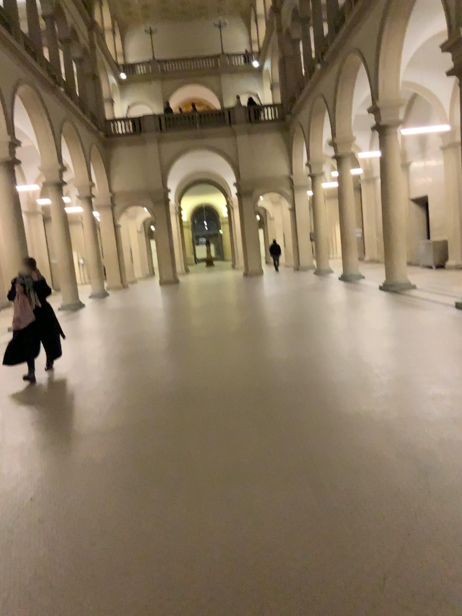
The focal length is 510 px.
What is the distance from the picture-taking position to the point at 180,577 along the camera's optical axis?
2.50 m

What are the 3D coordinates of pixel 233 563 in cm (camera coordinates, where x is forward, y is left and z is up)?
(257, -2, -132)

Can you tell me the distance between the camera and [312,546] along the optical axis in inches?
105

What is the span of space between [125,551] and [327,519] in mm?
1131

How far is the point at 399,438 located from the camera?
3.93 metres

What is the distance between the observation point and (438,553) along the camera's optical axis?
2508 mm

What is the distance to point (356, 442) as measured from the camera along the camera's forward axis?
12.8 ft

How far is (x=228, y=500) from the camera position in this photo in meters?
3.21

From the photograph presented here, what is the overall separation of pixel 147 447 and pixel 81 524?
1.16 m

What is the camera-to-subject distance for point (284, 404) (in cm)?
497

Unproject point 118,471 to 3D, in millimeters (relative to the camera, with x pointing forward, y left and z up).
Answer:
(3797, 832, -1265)

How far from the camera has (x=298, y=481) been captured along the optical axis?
3.38 metres

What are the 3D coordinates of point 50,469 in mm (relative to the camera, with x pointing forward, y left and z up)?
(3967, 1392, -1303)

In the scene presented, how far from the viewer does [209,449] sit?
404 centimetres
